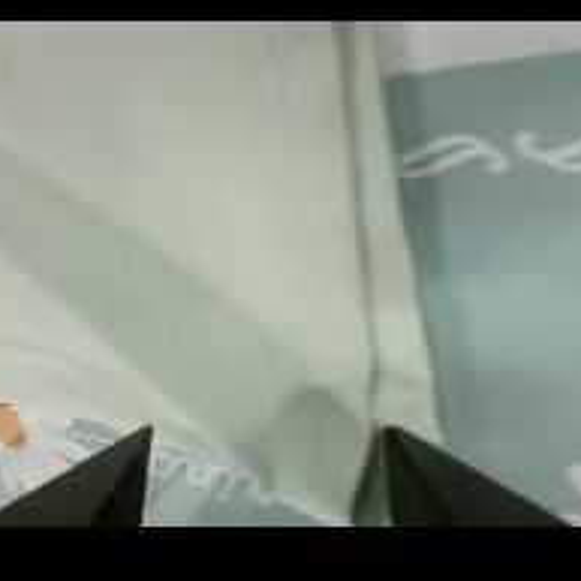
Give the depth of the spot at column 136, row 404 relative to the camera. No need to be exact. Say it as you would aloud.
twenty-seven centimetres

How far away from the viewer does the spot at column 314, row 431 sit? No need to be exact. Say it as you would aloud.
twenty-three centimetres

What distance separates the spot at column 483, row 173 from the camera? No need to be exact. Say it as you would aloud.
fifteen centimetres

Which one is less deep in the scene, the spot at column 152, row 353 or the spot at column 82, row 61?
the spot at column 82, row 61

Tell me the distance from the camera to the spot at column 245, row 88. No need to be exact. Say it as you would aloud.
seventeen centimetres

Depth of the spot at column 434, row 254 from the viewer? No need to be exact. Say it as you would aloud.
seventeen centimetres

